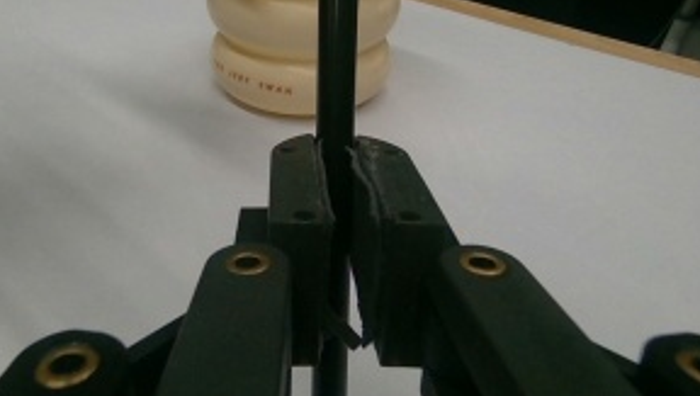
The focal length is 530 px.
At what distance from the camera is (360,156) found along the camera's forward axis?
0.298 ft

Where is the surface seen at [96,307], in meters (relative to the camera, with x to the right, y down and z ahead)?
(-0.085, 0.037, 0.170)

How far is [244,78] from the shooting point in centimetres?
26.3

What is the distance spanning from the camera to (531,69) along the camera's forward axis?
0.35 m

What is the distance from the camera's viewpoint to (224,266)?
6.9 cm

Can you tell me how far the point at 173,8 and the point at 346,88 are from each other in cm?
35.2

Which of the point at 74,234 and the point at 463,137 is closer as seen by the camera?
the point at 74,234

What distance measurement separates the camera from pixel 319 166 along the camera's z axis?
0.290 feet

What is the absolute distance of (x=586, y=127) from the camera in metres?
0.30

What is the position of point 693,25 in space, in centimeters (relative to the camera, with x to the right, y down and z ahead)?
(89.5, -45.5, 145.8)

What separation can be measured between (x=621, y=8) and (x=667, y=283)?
5.218ft

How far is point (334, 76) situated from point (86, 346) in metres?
0.06

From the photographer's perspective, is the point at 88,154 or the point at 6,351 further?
the point at 88,154

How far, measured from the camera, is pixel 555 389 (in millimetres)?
53

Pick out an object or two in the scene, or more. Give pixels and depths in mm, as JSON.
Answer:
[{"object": "brush", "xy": [336, 61], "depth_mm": 87}]

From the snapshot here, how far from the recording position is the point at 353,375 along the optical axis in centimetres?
16.4

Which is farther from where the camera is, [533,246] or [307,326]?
[533,246]

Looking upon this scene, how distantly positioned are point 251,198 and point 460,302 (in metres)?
0.17
